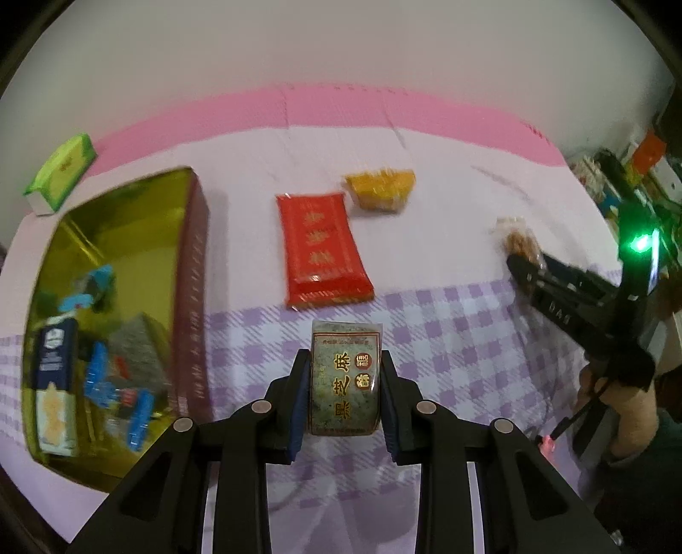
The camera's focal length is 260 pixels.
Question: Which object lies further away from the lens, the point at x=397, y=401 or the point at x=328, y=282?
Answer: point at x=328, y=282

Question: Tell me if the point at x=355, y=259 is beyond 50 centimetres from the camera. (Y/N)
Answer: N

Question: How far from the camera would you say the point at x=412, y=128 is? In centimetres, please.
Answer: 32.4

Question: Could you work out the distance between the point at x=243, y=342 and the point at x=355, y=259? In centimetres, please.
Answer: 10.0

Question: Of the point at x=414, y=184 and the point at x=413, y=300, which sits deeper in the scene?
Answer: point at x=414, y=184

